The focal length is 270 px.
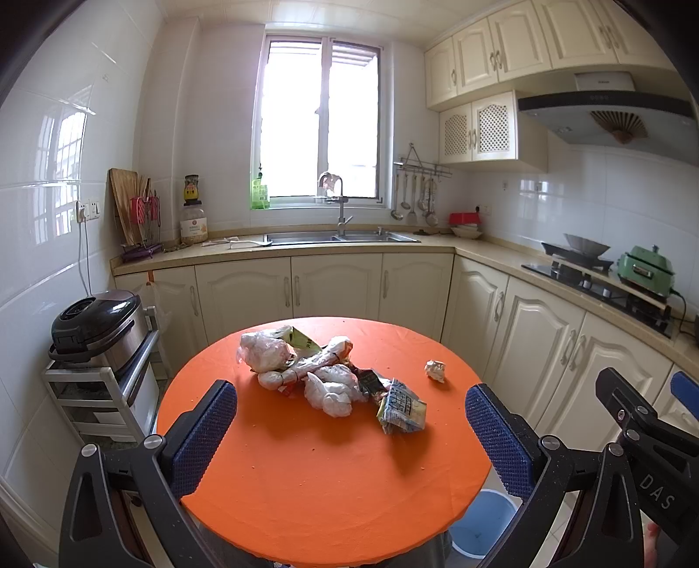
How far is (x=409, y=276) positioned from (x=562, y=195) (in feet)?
3.435

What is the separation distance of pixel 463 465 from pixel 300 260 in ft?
3.274

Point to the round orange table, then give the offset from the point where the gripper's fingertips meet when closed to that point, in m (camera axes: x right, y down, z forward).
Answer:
(332,480), offset (-0.019, 0.168, 0.136)

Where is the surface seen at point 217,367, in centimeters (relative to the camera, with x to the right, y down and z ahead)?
(-25.1, 11.7, 46.3)

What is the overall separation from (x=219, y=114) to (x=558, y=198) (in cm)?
200.7

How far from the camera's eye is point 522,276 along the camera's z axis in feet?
3.062

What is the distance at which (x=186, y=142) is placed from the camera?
3.713ft

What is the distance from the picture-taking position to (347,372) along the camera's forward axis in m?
0.392

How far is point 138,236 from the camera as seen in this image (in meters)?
0.918

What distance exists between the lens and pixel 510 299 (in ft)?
3.327

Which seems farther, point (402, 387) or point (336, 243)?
point (336, 243)

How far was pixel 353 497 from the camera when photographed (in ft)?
0.805

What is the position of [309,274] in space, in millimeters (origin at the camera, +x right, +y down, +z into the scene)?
(-169, -138, 1158)

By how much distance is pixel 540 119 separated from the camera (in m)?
0.785

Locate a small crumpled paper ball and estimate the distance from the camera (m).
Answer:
(434, 371), 0.446 m

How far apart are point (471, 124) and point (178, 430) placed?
1.898 metres

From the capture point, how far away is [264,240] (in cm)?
127.3

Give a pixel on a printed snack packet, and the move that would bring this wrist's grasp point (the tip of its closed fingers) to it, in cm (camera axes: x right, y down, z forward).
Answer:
(402, 410), offset (6.9, 10.1, 19.8)

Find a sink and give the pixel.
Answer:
(340,238)

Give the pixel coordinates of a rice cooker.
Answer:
[96,323]

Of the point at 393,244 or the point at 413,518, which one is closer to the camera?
the point at 413,518
